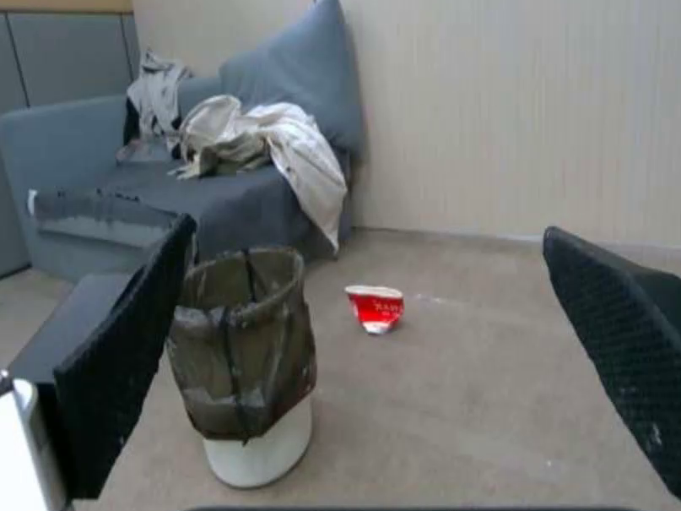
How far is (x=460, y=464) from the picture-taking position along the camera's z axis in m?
0.67

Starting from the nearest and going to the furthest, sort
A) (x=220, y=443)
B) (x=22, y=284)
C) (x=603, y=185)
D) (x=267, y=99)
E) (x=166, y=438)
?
1. (x=220, y=443)
2. (x=166, y=438)
3. (x=603, y=185)
4. (x=267, y=99)
5. (x=22, y=284)

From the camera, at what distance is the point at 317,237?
1479 mm

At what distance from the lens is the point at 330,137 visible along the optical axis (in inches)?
59.51

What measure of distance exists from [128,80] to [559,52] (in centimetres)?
208.4

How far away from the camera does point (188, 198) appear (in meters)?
1.19

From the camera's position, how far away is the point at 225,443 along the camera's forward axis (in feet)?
2.15

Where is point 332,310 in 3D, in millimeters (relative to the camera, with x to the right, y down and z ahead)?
(-23, 117, 1175)

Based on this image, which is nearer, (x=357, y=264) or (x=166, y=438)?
(x=166, y=438)

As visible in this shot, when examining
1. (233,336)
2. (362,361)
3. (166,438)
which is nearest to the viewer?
(233,336)

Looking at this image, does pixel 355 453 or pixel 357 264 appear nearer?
pixel 355 453

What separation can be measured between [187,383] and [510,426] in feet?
1.77

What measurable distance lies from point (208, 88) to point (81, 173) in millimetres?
711

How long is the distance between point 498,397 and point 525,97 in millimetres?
811

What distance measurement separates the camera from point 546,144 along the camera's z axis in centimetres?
128.3

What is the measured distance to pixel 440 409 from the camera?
777 millimetres

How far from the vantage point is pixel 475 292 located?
113.2 centimetres

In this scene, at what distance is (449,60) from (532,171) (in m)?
0.39

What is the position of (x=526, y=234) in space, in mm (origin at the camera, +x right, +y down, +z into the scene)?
(617, -52, 1375)

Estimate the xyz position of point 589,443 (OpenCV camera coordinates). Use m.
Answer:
(0.398, 0.225, 0.662)

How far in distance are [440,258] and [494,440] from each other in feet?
2.31

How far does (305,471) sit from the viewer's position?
2.299 ft

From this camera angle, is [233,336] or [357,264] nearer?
[233,336]
